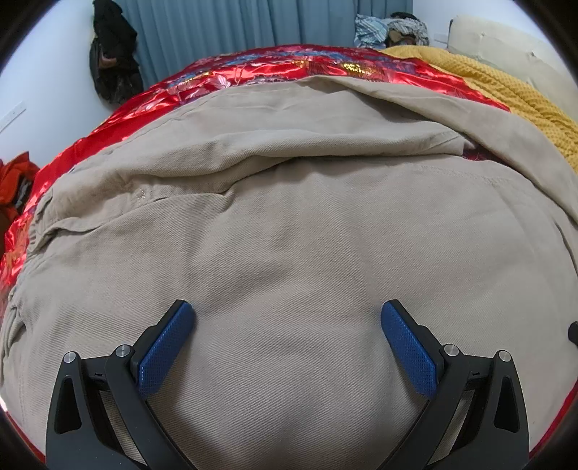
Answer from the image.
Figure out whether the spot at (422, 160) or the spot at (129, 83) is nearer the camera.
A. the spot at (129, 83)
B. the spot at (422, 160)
B
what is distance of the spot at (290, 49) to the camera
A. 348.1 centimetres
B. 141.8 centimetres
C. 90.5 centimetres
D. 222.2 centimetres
C
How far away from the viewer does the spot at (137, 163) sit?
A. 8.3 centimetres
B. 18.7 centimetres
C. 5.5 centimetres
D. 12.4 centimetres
D
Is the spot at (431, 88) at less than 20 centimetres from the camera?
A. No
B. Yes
A
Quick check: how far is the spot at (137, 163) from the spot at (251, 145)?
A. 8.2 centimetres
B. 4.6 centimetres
A
